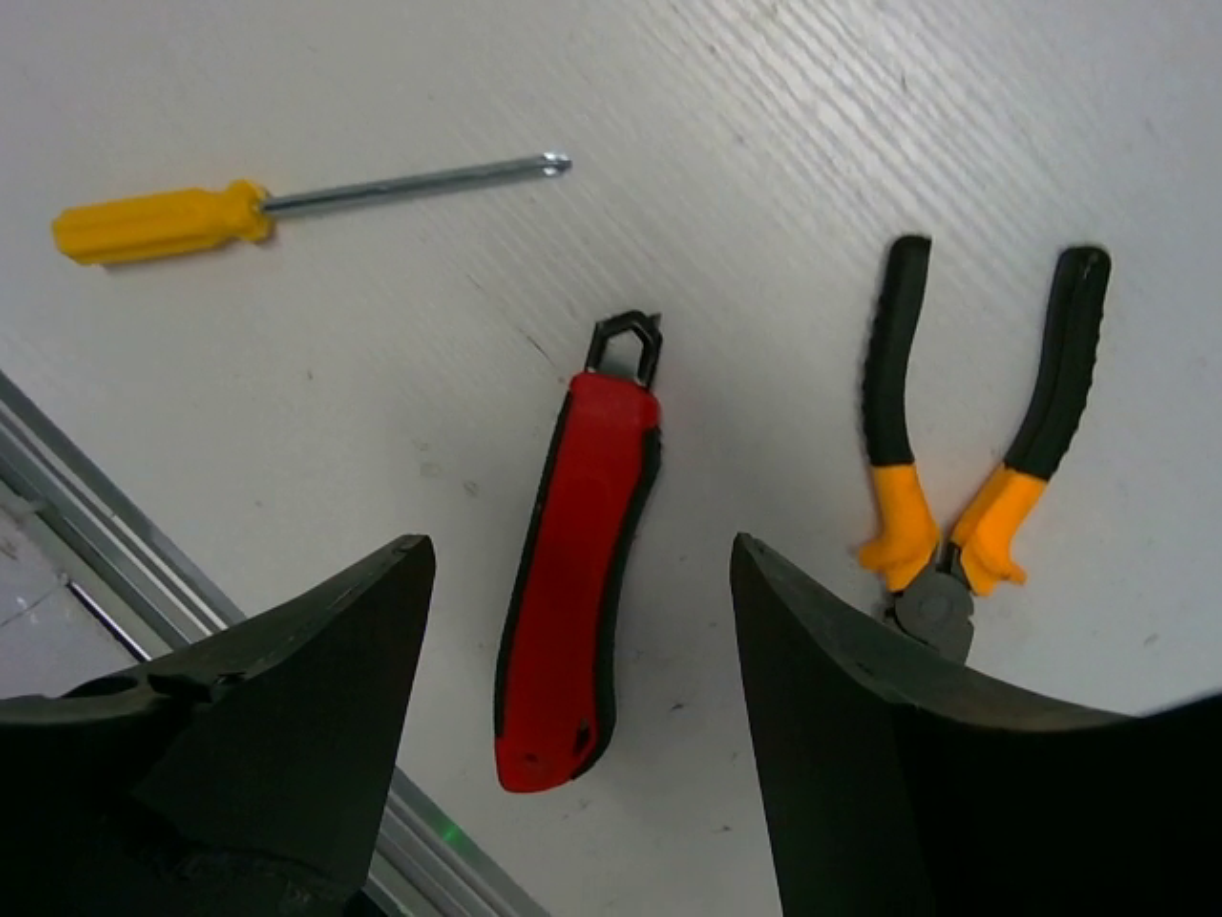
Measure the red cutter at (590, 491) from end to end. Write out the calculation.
True size ≈ 15.7 cm
Opposite edges: (538, 790), (622, 314)
Apparent size = √((622 - 538)² + (790 - 314)²) = 483 px
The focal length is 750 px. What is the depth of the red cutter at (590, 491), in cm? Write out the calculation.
Distance = focal length · true size / apparent size = 750 · 15.7 / 483 = 24.4 cm
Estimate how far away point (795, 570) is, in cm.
12.5
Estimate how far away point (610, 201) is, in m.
0.21
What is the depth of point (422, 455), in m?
0.24
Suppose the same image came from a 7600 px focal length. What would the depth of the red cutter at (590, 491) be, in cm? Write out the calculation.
Distance = focal length · true size / apparent size = 7600 · 15.7 / 483 = 247.0 cm
